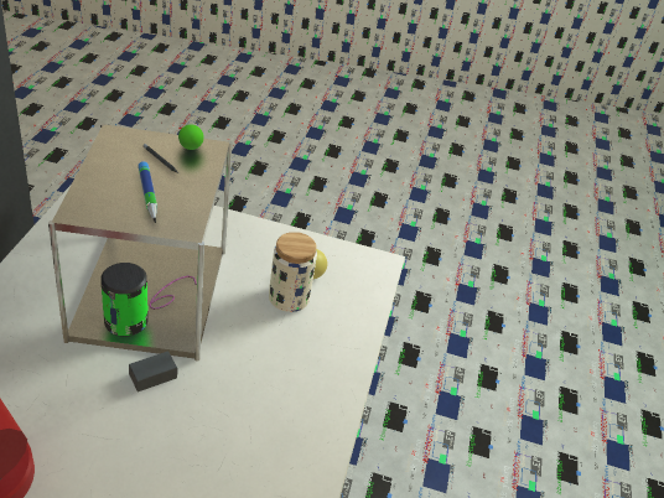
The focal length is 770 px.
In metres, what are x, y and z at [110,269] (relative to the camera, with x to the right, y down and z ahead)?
(-0.365, 0.034, 1.255)

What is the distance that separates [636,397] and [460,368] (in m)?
0.577

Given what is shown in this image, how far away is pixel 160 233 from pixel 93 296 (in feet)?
0.981

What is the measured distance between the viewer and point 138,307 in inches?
49.65

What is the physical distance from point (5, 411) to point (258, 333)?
473 millimetres

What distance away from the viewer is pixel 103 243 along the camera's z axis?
148.0 centimetres

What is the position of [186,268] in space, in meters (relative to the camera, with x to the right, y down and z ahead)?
(-0.275, 0.036, 1.439)

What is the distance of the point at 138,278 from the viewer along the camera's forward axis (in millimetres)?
1249

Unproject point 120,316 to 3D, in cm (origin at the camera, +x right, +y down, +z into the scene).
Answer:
(-34.9, 11.2, 125.8)

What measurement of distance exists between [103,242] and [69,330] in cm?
24.5

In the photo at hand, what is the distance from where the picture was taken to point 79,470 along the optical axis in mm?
1117

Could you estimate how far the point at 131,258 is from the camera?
1.439 metres

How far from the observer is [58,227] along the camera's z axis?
1.122 m

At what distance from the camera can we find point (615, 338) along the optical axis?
2721 millimetres

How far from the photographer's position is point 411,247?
2.942 m

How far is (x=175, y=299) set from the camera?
137.6 cm
